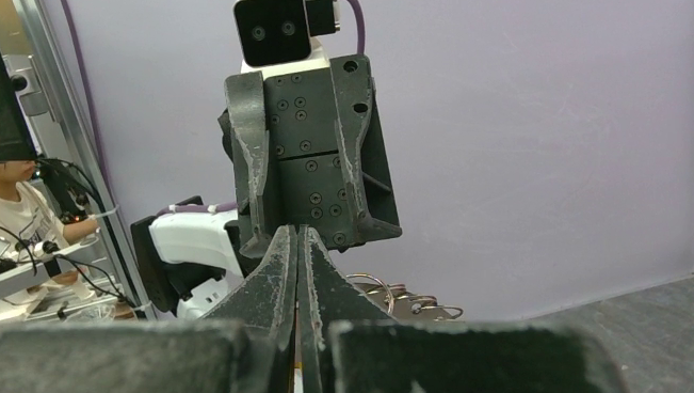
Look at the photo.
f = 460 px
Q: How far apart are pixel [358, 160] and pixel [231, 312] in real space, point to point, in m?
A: 0.114
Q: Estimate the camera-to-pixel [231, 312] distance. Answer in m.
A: 0.083
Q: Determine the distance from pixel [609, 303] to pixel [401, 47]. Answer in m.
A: 0.561
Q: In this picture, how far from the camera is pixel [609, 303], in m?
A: 0.830
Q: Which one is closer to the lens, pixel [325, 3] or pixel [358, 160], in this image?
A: pixel [358, 160]
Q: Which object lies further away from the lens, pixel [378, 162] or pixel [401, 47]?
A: pixel [401, 47]
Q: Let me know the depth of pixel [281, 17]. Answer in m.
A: 0.263
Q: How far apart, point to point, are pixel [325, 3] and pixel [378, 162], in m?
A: 0.103
